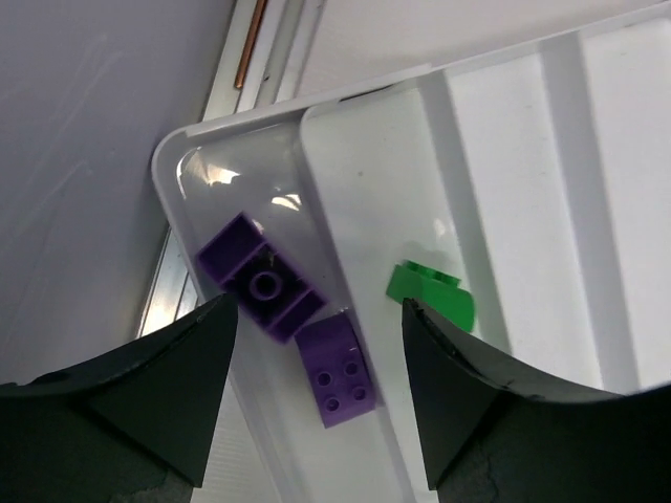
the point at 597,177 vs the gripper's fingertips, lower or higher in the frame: higher
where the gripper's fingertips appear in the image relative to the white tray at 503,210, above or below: below
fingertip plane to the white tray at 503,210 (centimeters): 10
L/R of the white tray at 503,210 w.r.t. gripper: right
